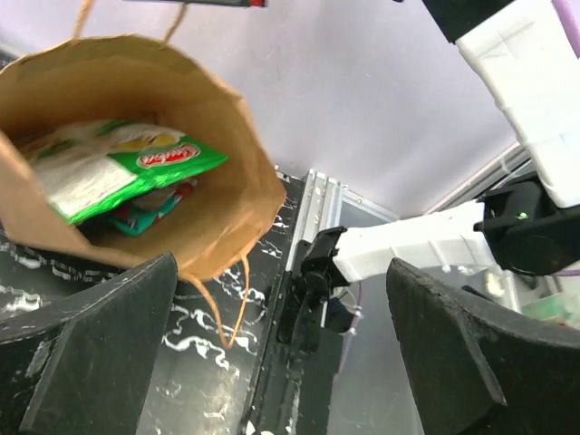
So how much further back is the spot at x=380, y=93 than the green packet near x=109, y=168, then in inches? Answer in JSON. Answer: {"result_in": 10.0}
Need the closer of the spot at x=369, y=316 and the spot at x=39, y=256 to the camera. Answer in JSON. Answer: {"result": "spot at x=39, y=256"}
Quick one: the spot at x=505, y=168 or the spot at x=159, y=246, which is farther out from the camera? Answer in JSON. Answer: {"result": "spot at x=505, y=168"}
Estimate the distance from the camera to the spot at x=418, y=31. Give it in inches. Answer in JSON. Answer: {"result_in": 21.2}
